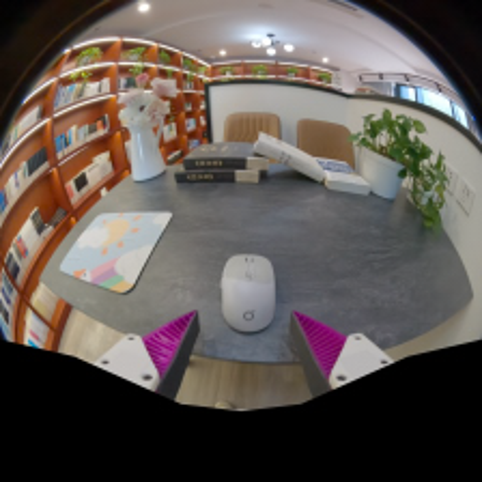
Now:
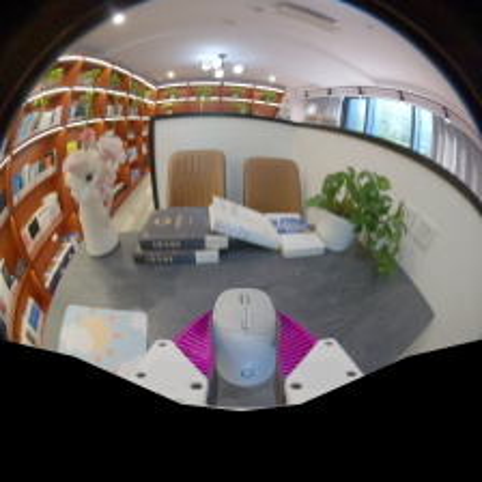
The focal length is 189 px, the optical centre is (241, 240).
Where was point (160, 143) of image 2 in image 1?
[215, 107]
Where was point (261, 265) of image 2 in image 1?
[301, 190]
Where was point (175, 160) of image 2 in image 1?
[231, 120]
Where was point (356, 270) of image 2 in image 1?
[402, 217]
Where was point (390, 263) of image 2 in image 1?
[436, 216]
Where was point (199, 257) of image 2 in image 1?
[238, 175]
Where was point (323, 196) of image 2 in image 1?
[366, 135]
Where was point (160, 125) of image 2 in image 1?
[214, 91]
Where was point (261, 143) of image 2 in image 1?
[315, 110]
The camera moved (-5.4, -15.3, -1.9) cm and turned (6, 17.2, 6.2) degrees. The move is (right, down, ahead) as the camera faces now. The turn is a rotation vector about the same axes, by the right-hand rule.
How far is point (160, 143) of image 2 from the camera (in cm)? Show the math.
Match in image 1: (215, 107)
Lens distortion: too large to triangulate
Estimated depth ≈ 119.7 cm
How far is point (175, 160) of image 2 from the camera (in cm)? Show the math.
Match in image 1: (231, 120)
Lens distortion: too large to triangulate
Estimated depth ≈ 117.6 cm
